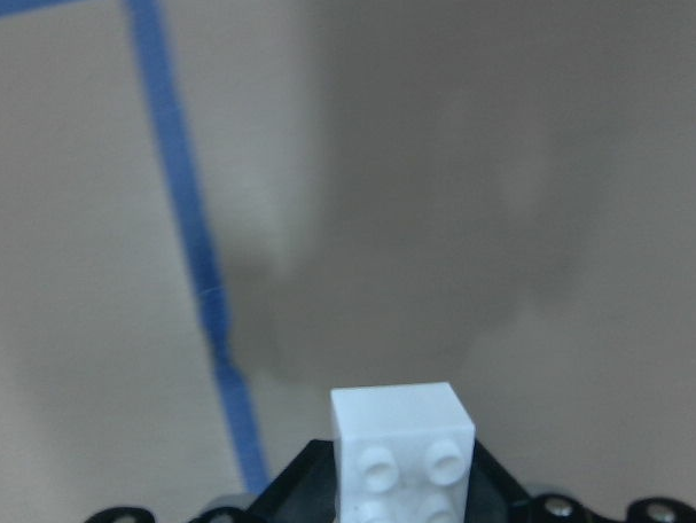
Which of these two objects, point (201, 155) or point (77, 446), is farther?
point (77, 446)

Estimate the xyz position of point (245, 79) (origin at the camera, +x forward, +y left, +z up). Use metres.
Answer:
(0.176, 0.034, 0.060)

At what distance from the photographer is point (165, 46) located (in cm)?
17.3

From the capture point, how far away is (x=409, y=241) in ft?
0.626

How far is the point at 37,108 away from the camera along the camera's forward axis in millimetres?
177

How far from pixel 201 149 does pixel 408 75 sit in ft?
0.243

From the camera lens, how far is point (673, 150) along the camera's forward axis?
18.6cm

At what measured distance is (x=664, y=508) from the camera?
0.333 feet

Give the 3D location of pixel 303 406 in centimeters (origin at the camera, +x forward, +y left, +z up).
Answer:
(20.5, 1.7, -5.6)

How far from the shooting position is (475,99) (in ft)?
0.591

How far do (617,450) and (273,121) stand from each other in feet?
0.609

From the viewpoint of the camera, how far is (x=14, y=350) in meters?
0.197

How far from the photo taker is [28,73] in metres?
0.175

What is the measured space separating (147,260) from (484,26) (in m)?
0.140

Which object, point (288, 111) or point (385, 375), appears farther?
point (385, 375)

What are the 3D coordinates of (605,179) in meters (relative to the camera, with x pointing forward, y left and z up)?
(0.188, -0.091, 0.029)

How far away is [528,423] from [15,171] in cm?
21.0

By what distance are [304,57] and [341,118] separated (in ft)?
0.074

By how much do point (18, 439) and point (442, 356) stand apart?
168 millimetres

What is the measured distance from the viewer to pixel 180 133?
0.180 metres
